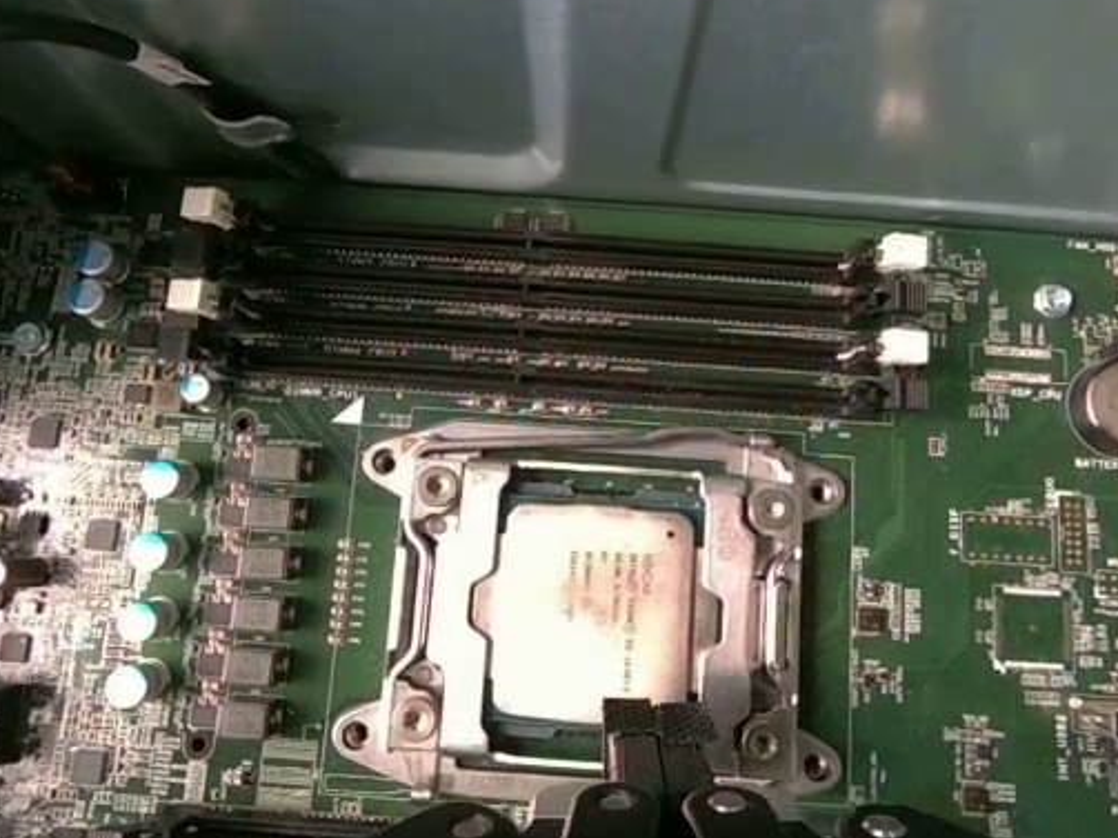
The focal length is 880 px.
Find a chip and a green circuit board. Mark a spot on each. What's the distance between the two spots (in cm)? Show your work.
Chip: at (585, 610), depth ≈ 17.6 cm
Green circuit board: at (1005, 576), depth ≈ 18.6 cm
Difference across the image ≈ 8.9 cm
Depth difference = 18.6 - 17.6 = 1.0 cm
Total distance = √(difference across the image² + depth difference²) = √(8.9² + 1.0²) = 9.0 cm
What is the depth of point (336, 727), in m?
0.176
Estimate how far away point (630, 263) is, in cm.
19.6
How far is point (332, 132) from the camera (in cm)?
19.1
